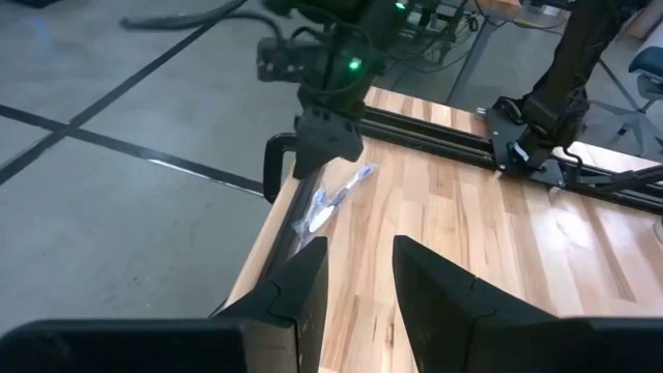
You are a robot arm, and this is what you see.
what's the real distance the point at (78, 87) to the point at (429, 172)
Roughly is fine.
Approximately 89 in
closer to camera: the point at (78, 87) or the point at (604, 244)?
The point at (604, 244)
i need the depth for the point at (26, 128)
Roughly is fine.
Approximately 67 in
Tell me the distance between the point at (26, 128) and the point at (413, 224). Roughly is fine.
Approximately 83 in
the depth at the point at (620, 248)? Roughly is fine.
Approximately 21 in
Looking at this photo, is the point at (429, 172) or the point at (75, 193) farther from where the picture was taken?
The point at (75, 193)
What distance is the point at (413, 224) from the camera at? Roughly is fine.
Approximately 20 in
